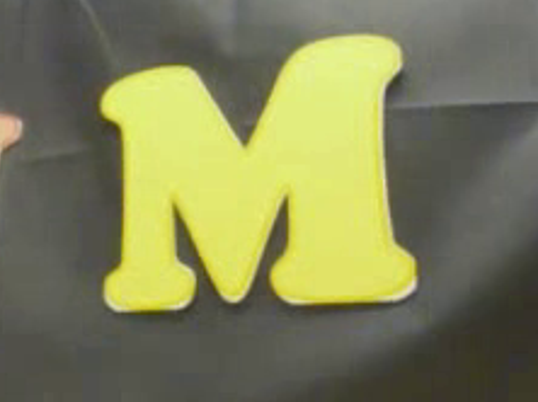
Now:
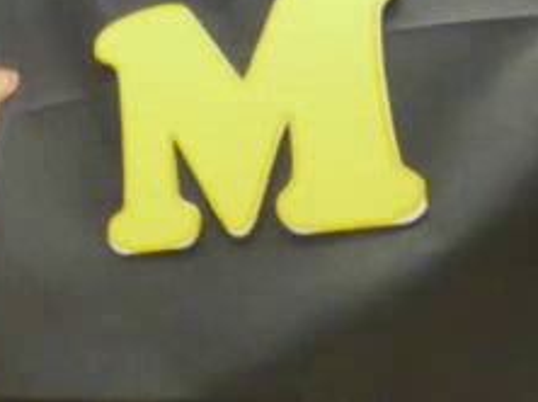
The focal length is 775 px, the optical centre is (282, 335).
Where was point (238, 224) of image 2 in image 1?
[232, 290]
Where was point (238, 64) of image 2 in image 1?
[241, 132]
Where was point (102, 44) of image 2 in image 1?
[108, 101]
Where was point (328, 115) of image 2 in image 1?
[326, 188]
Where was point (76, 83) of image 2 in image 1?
[79, 136]
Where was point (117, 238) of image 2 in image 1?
[112, 295]
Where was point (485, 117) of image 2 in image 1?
[478, 200]
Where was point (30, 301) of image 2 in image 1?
[23, 349]
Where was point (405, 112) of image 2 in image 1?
[401, 190]
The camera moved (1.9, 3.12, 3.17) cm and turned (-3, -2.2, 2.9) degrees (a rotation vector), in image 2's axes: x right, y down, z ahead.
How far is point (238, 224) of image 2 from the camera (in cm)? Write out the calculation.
Same point in image 1: (232, 290)
Lens distortion: too large to triangulate
Estimated depth ≈ 77.0 cm
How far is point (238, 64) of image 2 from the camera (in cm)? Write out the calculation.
Same point in image 1: (241, 132)
Lens distortion: too large to triangulate
Estimated depth ≈ 77.0 cm
